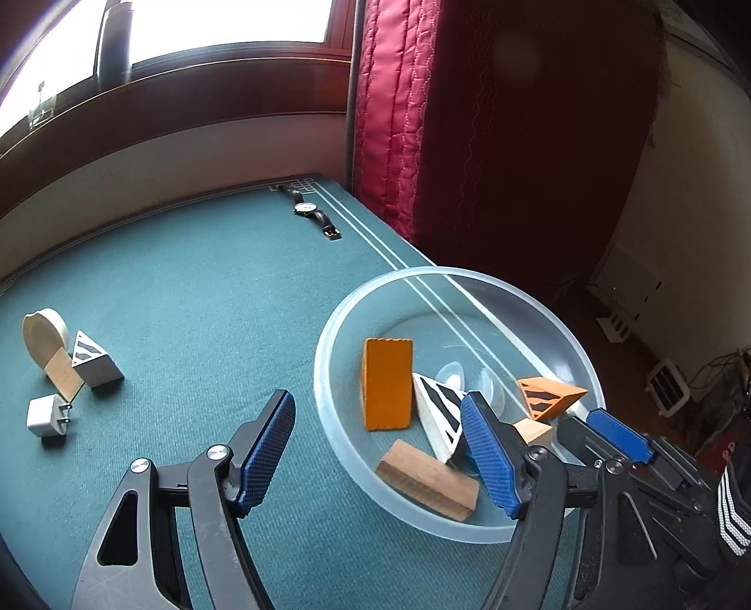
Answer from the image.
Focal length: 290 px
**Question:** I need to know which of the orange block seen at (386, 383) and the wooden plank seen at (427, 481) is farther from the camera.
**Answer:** The orange block

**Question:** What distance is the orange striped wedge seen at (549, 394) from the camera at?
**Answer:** 18.3 centimeters

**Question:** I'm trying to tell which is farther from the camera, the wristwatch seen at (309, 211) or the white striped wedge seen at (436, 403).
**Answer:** The wristwatch

